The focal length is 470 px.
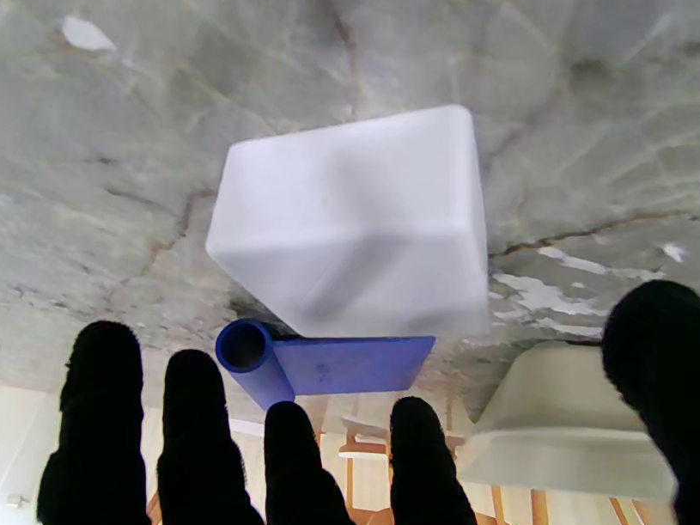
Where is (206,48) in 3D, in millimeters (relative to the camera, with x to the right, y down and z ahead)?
(-27, -41, 90)

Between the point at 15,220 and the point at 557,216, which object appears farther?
the point at 15,220

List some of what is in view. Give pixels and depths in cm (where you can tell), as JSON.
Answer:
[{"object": "scraper", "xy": [329, 366], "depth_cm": 25.7}, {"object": "white block", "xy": [356, 217]}]

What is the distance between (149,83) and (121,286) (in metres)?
0.130

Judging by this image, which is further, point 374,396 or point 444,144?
point 374,396

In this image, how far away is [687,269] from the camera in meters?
0.141

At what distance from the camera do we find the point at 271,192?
0.334ft

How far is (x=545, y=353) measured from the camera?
209 millimetres

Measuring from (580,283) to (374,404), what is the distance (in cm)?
25.1

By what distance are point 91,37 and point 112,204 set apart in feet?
0.212

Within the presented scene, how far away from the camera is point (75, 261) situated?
0.185 metres

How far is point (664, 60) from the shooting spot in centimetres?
8.2

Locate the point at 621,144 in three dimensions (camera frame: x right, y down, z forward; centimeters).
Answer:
(5.8, -2.5, 10.1)

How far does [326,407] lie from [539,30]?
1.224 ft

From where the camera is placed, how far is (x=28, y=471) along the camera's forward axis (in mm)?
470

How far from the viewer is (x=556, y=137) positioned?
0.330 ft

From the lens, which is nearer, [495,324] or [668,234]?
[668,234]

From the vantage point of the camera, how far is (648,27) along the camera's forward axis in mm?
77
